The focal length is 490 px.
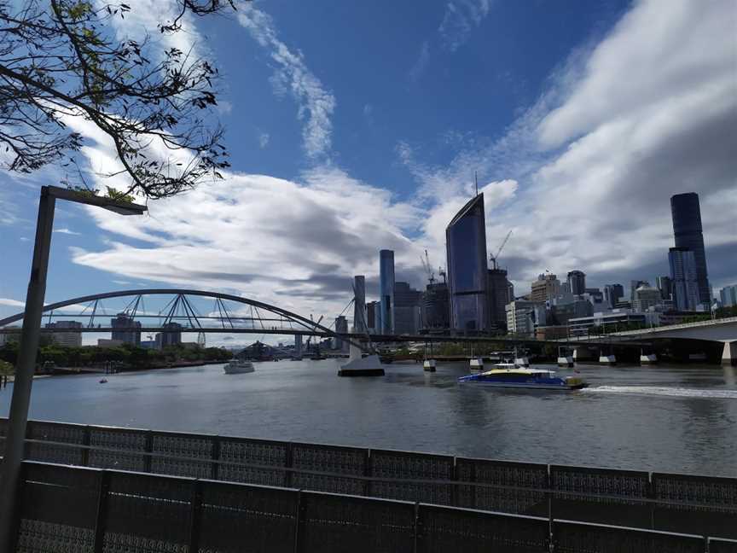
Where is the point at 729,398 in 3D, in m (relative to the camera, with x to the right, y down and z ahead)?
(33.09, 11.13, 44.91)

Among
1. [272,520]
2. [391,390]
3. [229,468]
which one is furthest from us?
[391,390]

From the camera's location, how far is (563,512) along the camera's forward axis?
8195mm

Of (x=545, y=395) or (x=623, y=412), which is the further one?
(x=545, y=395)

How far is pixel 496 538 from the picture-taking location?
4891 millimetres

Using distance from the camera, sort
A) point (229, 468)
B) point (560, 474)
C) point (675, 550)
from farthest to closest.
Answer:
point (229, 468) > point (560, 474) > point (675, 550)

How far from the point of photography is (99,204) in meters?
6.83

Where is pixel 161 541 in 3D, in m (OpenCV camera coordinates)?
(-2.47, 3.16, 5.85)

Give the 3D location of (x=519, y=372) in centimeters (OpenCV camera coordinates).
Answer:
(2117, 1349, 6894)

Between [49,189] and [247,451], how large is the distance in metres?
6.46

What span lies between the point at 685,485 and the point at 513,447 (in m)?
20.2

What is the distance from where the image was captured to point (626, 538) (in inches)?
182

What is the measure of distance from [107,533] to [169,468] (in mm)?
4891

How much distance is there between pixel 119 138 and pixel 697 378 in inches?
3232

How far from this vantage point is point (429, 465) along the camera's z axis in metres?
8.89

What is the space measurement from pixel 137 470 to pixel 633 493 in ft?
33.1

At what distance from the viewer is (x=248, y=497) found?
5.67m

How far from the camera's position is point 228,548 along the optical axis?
18.5 ft

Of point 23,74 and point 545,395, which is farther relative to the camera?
point 545,395

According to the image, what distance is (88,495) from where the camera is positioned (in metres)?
6.09

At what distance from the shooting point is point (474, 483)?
776cm

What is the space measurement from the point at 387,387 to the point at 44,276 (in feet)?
227

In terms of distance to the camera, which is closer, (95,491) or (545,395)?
(95,491)
